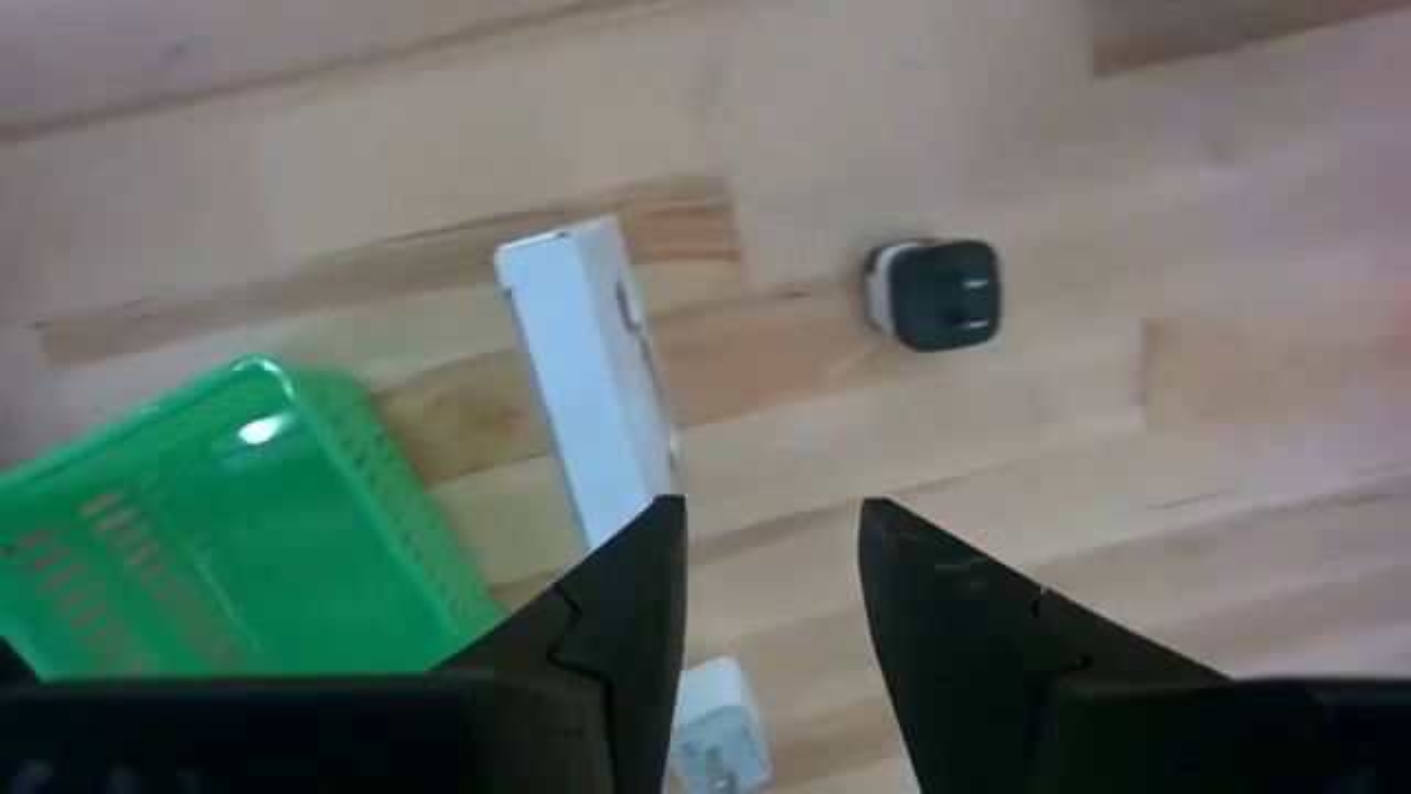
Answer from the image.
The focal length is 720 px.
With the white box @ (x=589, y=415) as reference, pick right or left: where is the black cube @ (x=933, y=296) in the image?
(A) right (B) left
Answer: (A)
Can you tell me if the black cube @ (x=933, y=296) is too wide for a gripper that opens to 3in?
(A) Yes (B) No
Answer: (B)
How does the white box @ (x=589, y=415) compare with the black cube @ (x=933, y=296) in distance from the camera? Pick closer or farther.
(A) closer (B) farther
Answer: (A)
